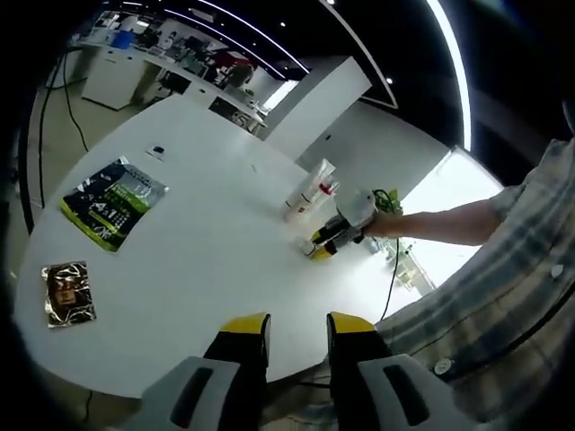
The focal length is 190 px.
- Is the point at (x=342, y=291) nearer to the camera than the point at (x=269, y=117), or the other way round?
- the point at (x=342, y=291)
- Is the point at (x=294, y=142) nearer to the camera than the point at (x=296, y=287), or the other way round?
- the point at (x=296, y=287)
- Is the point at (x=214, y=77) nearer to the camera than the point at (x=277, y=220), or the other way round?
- the point at (x=277, y=220)
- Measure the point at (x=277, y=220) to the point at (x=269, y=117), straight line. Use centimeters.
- approx. 293.7 centimetres
